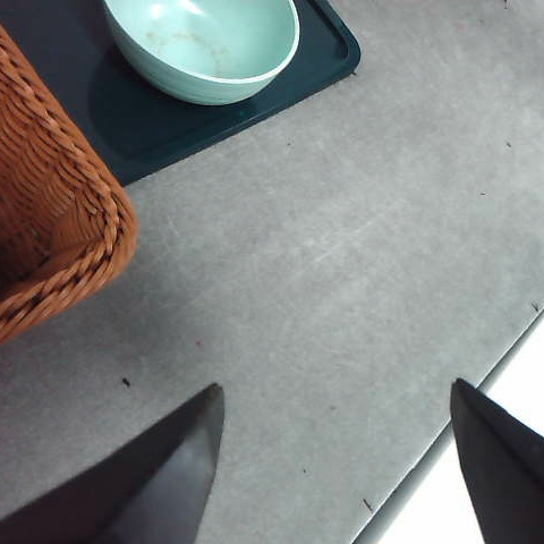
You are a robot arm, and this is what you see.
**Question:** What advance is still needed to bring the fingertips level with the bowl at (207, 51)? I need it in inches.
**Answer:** About 11.7 in along the axis.

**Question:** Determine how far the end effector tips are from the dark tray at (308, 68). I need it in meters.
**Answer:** About 0.343 m.

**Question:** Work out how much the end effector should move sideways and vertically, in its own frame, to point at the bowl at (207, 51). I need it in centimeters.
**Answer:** The gripper should go 9.6 cm to the left and 9.0 cm up.

